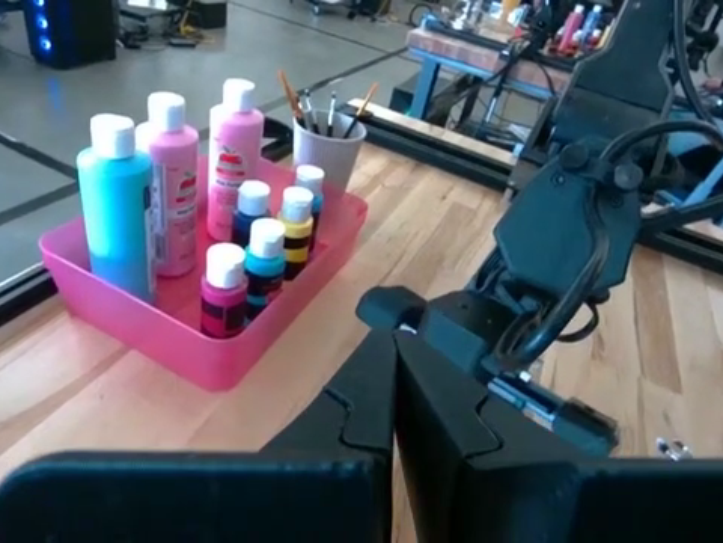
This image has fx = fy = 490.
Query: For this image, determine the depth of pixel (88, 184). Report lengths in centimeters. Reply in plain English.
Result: Its depth is about 33.1 centimeters.
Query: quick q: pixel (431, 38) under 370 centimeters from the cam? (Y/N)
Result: Y
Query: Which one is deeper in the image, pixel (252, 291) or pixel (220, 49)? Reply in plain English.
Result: Pixel (220, 49) is the farther one.
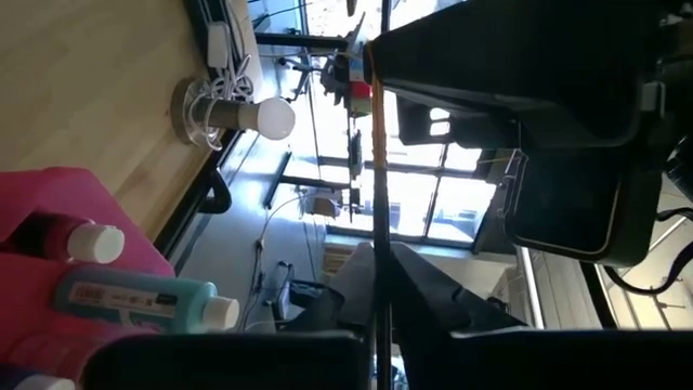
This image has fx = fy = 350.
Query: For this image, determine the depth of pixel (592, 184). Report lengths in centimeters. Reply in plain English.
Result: Its depth is about 14.5 centimeters.
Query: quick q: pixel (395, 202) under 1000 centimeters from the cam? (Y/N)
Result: Y
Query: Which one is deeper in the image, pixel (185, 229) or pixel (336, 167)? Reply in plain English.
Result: Pixel (336, 167) is the farther one.
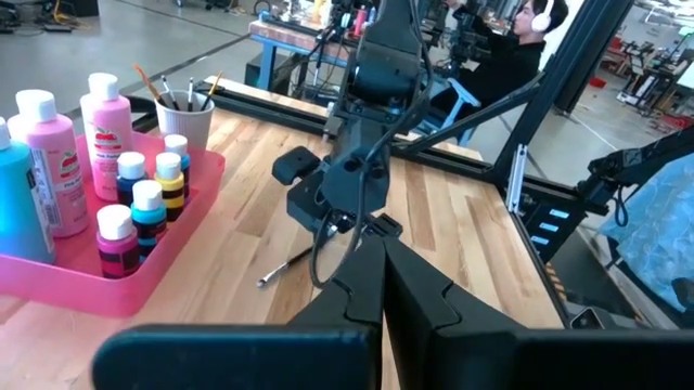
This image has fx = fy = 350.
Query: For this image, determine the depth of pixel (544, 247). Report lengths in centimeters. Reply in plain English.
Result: Its depth is about 89.2 centimeters.
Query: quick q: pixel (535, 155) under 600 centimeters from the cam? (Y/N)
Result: Y
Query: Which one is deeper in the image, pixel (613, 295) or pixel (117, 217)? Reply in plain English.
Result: Pixel (613, 295) is the farther one.
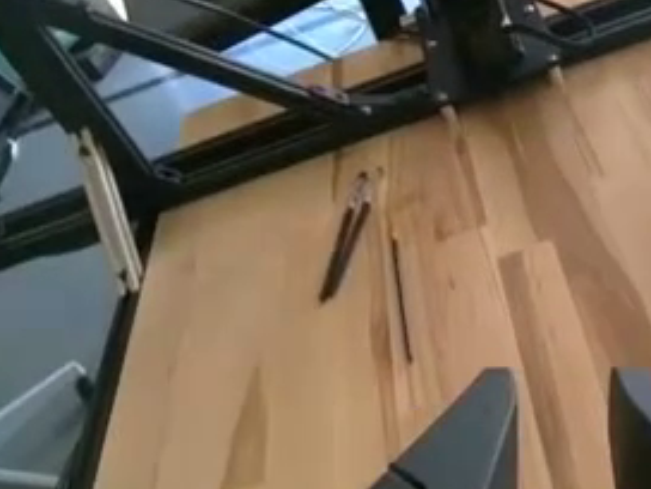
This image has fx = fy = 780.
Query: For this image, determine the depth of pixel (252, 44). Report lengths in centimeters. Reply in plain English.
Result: Its depth is about 102.1 centimeters.
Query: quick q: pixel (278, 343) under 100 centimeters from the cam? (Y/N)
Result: Y
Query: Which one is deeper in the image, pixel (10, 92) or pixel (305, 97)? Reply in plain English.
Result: Pixel (10, 92) is the farther one.
